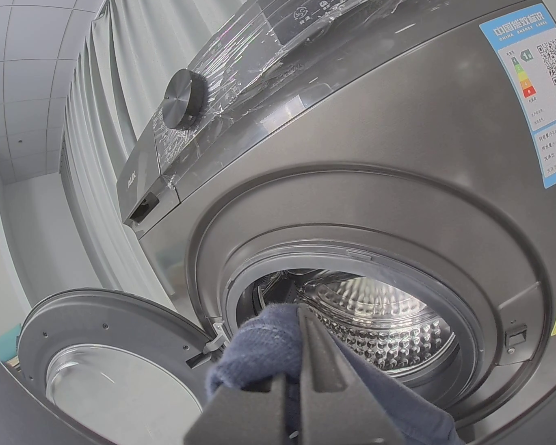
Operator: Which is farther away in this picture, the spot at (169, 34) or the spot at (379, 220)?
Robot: I think the spot at (169, 34).
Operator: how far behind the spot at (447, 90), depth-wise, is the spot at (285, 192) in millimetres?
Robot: By about 89mm.
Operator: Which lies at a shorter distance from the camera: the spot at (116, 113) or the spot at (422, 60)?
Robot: I'd say the spot at (422, 60).
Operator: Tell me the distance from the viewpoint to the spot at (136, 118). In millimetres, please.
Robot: 1027mm.
